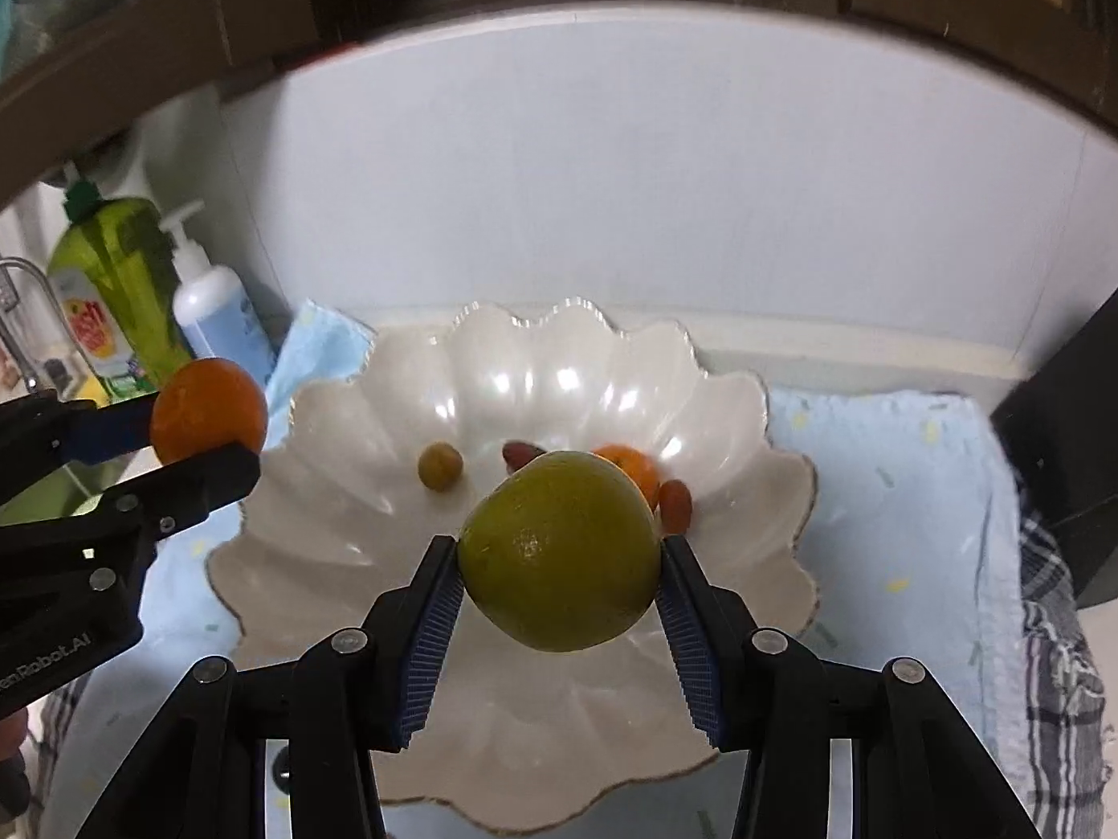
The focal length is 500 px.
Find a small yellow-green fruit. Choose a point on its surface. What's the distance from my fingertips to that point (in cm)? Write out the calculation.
Where the fingertips would meet: at (562, 548), depth: about 12.9 cm
Small yellow-green fruit: at (441, 464), depth: about 27.8 cm
Forward = object depth - fingertip depth = 27.8 - 12.9 = 14.9 cm
Right of the fingertips: about -6.8 cm
Down from the fingertips: about -0.6 cm
Straight-line distance = sqrt(forward^2 + right^2 + down^2) = sqrt(14.9^2 + (-6.8)^2 + (-0.6)^2) = 16.4 cm
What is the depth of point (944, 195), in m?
0.209
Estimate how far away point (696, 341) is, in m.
0.311
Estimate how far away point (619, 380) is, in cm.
29.3
